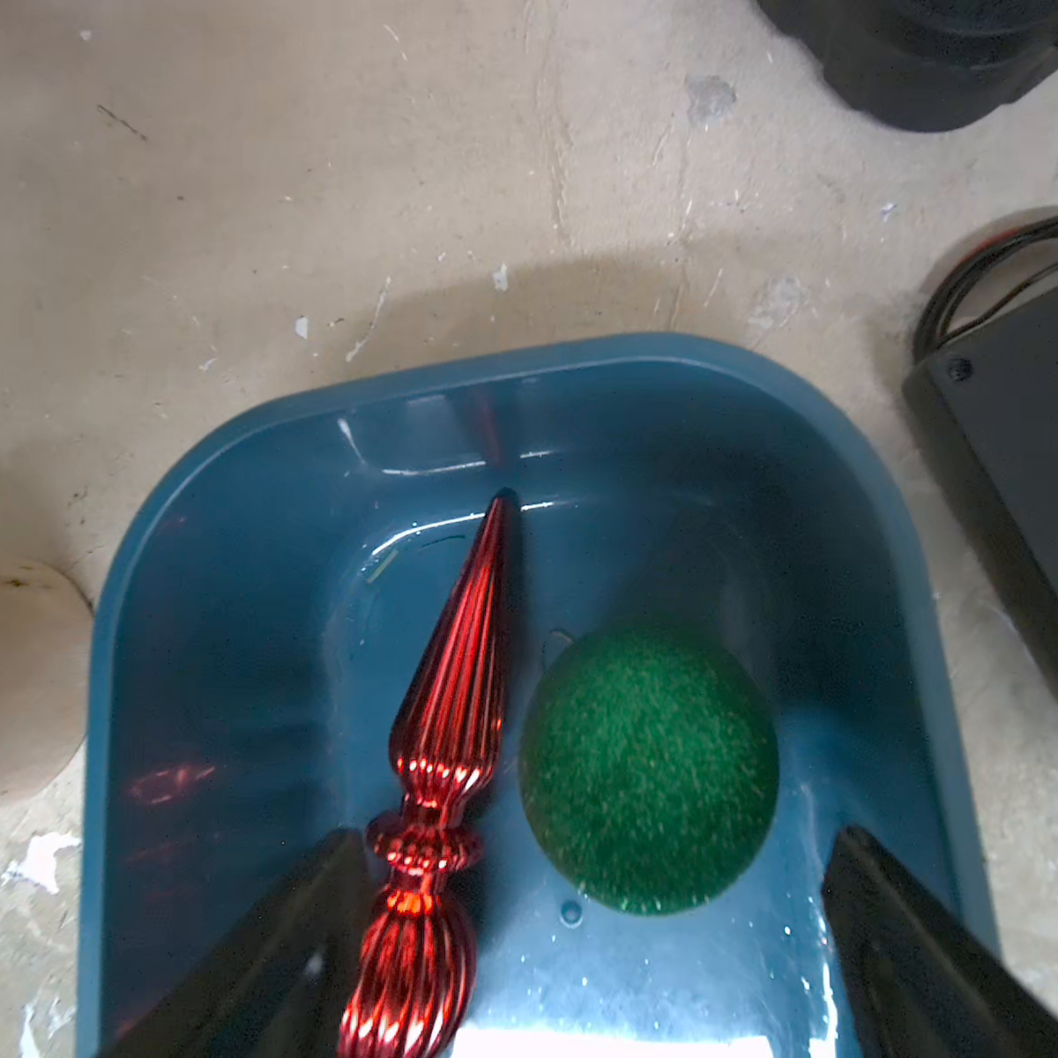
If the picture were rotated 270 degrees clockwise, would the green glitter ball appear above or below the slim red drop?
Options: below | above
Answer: above
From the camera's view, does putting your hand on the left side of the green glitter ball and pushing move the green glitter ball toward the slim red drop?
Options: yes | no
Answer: no
